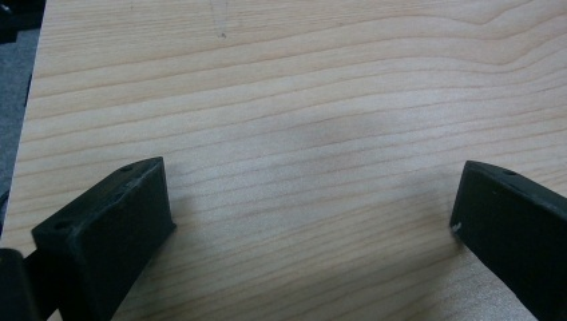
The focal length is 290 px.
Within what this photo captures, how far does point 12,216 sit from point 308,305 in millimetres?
115

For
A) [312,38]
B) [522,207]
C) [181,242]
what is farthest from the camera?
[312,38]

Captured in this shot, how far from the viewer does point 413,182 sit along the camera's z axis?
122 millimetres

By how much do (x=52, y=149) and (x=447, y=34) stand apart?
0.663 feet

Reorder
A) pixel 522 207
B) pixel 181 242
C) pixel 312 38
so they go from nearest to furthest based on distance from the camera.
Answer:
1. pixel 522 207
2. pixel 181 242
3. pixel 312 38

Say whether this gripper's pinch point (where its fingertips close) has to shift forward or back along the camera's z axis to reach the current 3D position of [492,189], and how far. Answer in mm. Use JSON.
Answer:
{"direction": "back", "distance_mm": 36}

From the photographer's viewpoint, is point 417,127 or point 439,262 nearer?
point 439,262

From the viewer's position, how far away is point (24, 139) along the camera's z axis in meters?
0.12

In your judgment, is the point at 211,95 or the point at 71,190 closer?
the point at 71,190

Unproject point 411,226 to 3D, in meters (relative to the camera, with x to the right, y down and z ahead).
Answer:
(0.050, 0.026, 0.114)

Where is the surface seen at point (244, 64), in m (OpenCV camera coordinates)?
(-0.020, -0.047, 0.143)

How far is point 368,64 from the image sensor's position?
147 mm

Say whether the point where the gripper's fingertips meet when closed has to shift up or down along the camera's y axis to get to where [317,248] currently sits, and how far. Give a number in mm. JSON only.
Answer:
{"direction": "down", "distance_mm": 26}

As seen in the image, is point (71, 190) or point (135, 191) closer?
point (135, 191)

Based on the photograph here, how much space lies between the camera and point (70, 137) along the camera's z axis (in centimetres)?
12.3

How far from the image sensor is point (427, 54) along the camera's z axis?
0.501 feet

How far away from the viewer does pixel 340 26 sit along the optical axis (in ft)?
0.52

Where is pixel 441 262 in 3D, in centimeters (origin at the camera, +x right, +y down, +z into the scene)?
(6.0, 3.9, 10.9)

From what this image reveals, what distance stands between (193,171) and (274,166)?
0.111ft

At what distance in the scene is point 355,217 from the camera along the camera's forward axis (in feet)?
0.38

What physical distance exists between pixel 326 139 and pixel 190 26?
9.5 centimetres

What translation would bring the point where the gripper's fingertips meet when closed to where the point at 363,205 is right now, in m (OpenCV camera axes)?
(0.022, 0.011, 0.004)

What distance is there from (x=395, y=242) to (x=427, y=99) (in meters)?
0.07

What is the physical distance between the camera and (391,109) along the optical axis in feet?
0.45

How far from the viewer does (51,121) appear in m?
0.13

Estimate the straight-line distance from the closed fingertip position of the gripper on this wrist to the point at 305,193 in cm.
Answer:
0.7

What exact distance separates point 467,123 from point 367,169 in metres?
0.06
